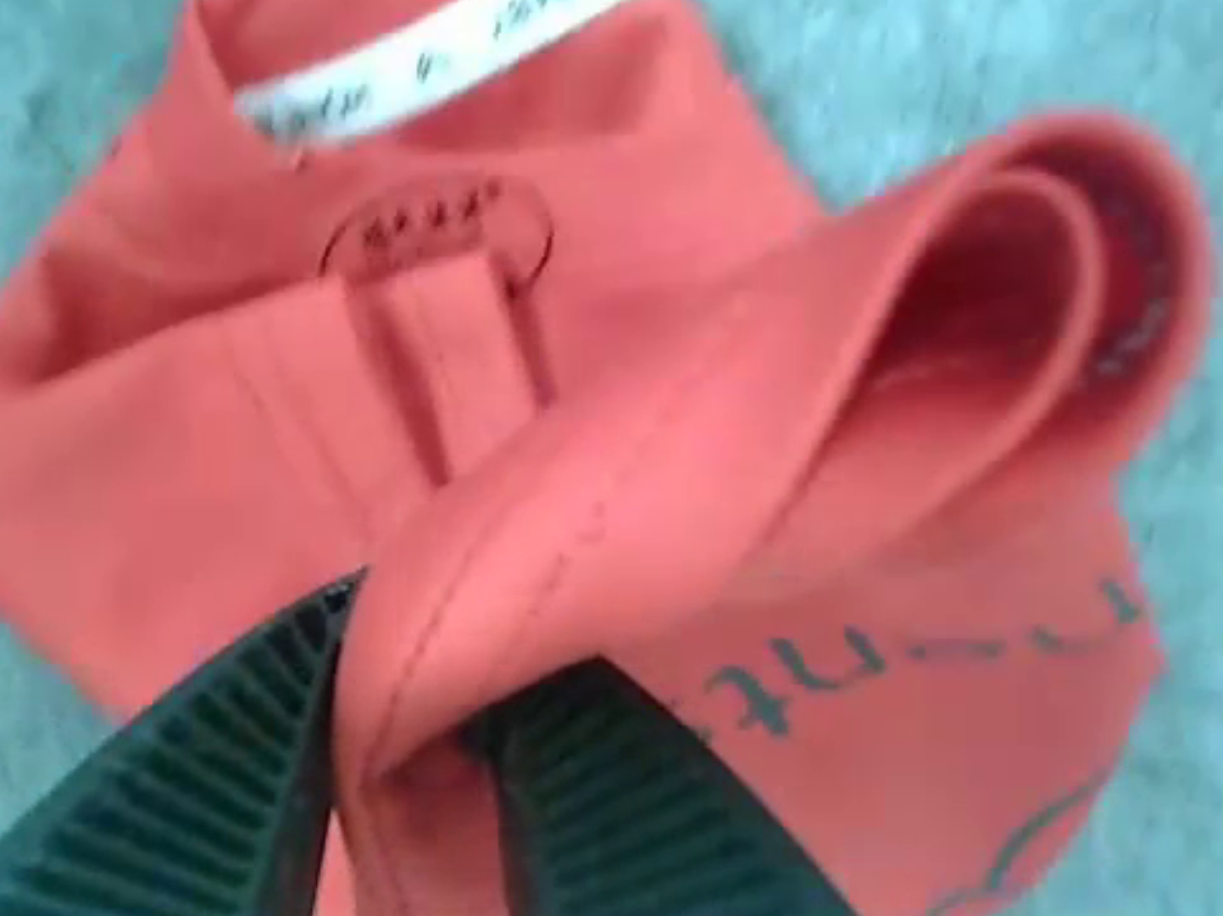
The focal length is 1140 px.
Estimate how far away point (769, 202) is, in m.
0.175
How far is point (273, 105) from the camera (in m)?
0.170
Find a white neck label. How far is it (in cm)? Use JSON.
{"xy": [441, 26], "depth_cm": 17.0}
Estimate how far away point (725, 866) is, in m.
0.088
